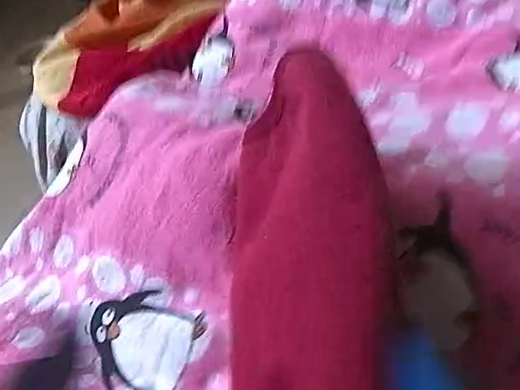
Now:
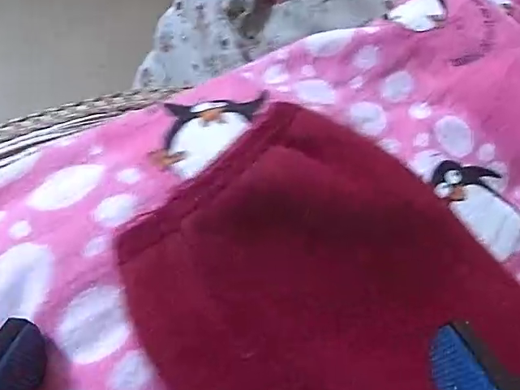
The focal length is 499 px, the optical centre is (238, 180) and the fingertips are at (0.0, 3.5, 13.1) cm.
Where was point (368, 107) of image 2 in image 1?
[47, 282]
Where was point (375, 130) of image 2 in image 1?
[51, 302]
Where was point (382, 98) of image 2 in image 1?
[56, 268]
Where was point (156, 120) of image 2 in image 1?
out of view
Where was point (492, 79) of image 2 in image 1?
[120, 201]
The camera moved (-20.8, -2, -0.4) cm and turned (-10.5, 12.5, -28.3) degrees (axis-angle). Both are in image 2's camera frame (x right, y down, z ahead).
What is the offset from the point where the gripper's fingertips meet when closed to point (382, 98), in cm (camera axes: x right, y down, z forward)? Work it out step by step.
Same point in image 1: (56, 268)
Lens distortion: large, but it has little effect on this depth
Without the rotation = (56, 268) rotated by (10.5, -12.5, 28.3) degrees = (-77, 47)
Disparity in x = -77 − 382 = -459 px
Pixels from centre = -77 − 238 = -315 px
Depth = (focal length × move right − pixels from centre × move ahead) / disparity = (499 × (-20.8) − (-315) × (-0.4)) / (-459) = (-10379.2 − 126) / (-459) = -10505.2 / (-459) = 22.9 cm
Right of the camera ≈ 6.9 cm
Down from the camera ≈ -3.9 cm
From the fingertips = (right, down, depth) − fingertips = (6.9, -3.9, 22.9) − (0.0, 3.5, 13.1) = (6.9, -7.4, 9.8) cm
Between the fingers? no
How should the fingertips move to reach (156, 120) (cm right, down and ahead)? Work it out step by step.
Same point in image 1: out of view, so can't triangulate
Depth by eye ≈ 16.9 cm
Right of the camera = (x − centre x) × depth / focal length = (156 − 238) × 16.9 / 499 = -2.8 cm
Down from the camera = (y − centre y) × depth / focal length = (120 − 180) × 16.9 / 499 = -2.0 cm
From the fingertips = (right, down, depth) − fingertips = (-2.8, -2.0, 16.9) − (0.0, 3.5, 13.1) = (-2.8, -5.5, 3.8) cm
Between the fingers? no
